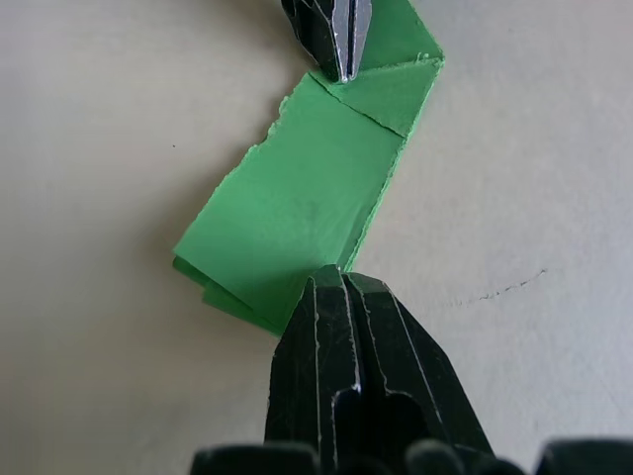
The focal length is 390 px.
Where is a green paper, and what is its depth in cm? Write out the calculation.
Pixel: (291, 213)
Edge pixels: (272, 125), (377, 205)
Apparent size = sqrt((377 - 272)^2 + (205 - 125)^2) = 132 px
Actual size: about 4.2 cm
Distance = focal length * actual size / apparent size = 390 * 4.2 / 132 = 12.4 cm
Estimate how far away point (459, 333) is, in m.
0.109
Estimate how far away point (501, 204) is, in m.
0.125
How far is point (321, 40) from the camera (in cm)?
12.2
